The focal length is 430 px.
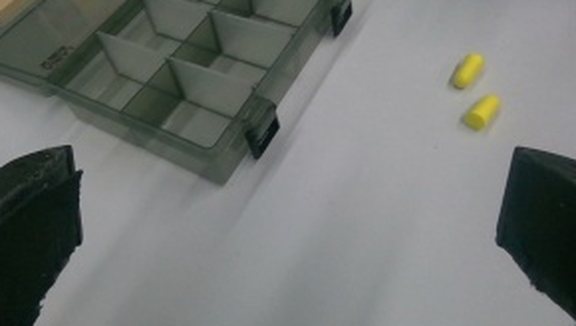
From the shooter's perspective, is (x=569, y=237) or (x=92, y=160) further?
(x=92, y=160)

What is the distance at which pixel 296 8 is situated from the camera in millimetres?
312

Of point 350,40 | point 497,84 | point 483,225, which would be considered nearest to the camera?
point 483,225

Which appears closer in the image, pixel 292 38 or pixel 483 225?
pixel 483 225

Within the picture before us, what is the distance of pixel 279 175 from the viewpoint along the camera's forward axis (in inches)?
10.38

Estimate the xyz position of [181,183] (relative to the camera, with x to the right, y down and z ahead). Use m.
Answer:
(-0.066, 0.013, 0.263)

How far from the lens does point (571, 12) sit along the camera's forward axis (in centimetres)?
32.2

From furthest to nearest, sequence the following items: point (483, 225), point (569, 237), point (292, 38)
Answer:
point (292, 38) > point (483, 225) > point (569, 237)

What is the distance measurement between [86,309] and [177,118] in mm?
128

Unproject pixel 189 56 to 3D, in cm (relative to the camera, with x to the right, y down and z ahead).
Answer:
(-6.6, -7.1, 28.1)

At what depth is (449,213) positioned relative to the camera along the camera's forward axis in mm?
247

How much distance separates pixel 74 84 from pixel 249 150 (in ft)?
0.414

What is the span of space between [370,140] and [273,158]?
2.42 inches

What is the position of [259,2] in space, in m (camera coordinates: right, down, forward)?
(-0.022, -0.123, 0.324)

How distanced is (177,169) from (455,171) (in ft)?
0.546

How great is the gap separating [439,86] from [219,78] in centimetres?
14.7

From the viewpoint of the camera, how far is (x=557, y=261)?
8.2 centimetres

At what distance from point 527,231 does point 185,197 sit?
0.662 feet

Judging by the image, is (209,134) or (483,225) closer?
(483,225)

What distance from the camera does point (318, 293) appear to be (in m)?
0.228

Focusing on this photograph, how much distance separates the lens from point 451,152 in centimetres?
26.7

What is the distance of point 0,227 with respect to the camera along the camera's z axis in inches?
2.33

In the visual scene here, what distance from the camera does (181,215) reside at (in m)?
0.252
